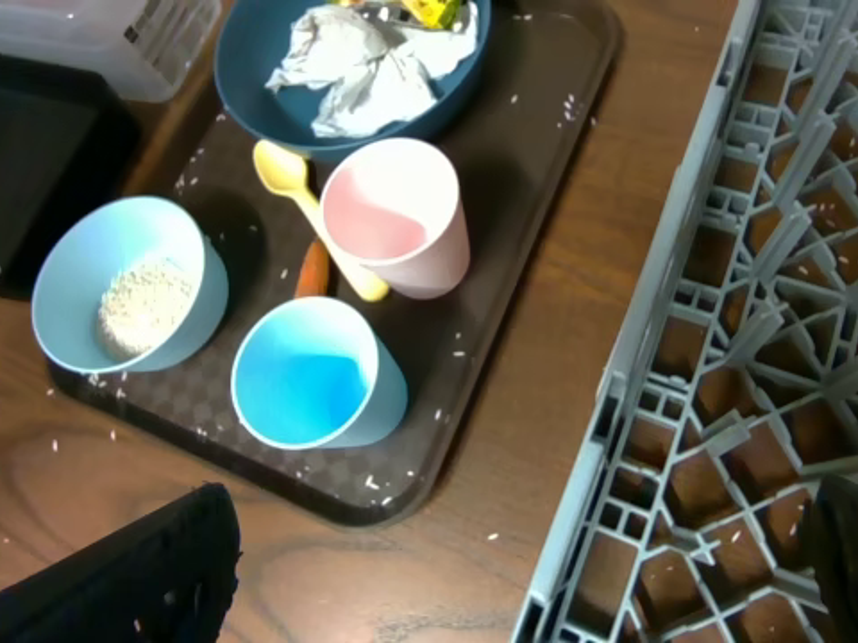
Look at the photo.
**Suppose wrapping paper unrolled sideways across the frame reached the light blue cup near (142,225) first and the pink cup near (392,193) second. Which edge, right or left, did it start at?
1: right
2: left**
2

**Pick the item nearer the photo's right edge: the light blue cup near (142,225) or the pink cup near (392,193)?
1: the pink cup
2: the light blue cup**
1

